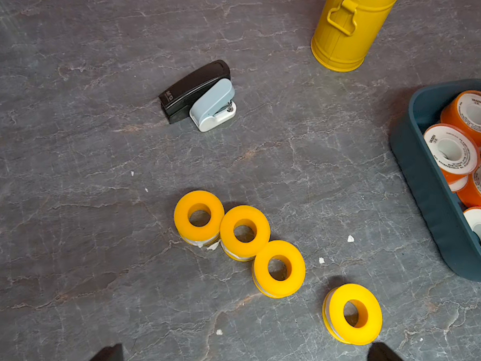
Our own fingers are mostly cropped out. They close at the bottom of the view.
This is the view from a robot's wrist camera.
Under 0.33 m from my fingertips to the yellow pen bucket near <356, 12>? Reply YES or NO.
NO
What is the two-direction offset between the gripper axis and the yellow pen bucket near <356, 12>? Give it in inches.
right by 5.8 in, then up by 5.3 in
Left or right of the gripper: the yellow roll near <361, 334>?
right
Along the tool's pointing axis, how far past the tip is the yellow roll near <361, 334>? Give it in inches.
5.3 in
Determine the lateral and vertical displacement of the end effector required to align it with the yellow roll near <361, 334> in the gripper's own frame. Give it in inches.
right by 4.9 in, then down by 6.2 in
